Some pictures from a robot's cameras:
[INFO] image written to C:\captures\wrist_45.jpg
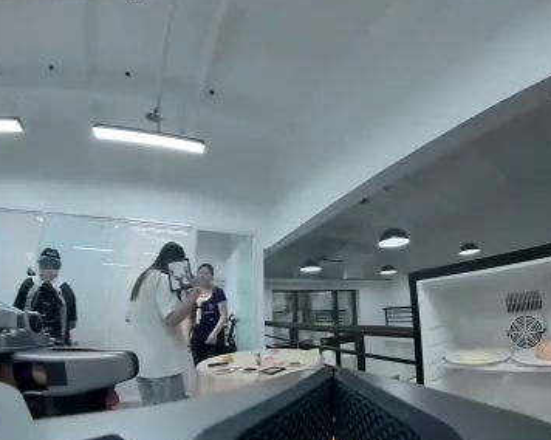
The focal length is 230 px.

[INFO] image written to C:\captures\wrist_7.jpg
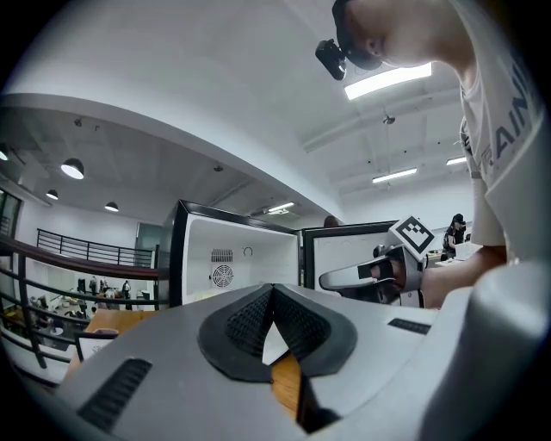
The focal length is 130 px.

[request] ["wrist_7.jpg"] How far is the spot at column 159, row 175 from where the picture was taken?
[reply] 252.6 centimeters
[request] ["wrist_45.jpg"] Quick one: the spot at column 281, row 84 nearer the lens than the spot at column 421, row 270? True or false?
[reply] false
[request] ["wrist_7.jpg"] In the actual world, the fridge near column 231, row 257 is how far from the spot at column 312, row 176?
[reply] 289.2 centimeters
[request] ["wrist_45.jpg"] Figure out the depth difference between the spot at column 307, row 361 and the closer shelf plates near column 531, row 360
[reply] 126.3 centimeters
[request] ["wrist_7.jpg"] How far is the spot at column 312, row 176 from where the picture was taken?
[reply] 288.6 centimeters
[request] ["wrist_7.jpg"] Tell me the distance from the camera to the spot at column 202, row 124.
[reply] 103.7 centimeters
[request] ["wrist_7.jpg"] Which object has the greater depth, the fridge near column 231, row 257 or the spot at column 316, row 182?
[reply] the spot at column 316, row 182
